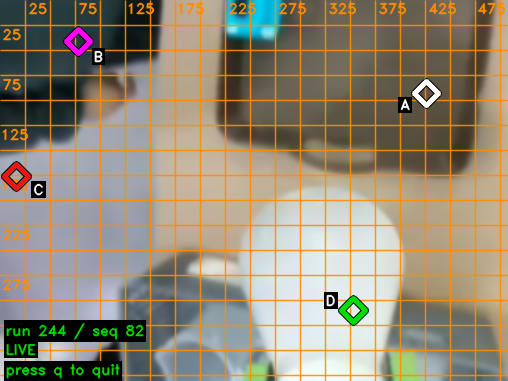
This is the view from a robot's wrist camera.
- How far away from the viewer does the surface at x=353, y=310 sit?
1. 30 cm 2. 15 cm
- 2.
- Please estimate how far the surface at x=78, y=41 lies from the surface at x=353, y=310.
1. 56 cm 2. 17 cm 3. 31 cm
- 1.
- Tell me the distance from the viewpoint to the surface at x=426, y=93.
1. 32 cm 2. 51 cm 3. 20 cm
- 2.
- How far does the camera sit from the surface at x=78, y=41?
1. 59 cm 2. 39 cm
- 1.
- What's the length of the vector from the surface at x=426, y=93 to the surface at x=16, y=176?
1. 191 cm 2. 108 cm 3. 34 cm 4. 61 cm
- 1.
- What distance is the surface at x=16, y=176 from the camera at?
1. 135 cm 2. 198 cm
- 2.
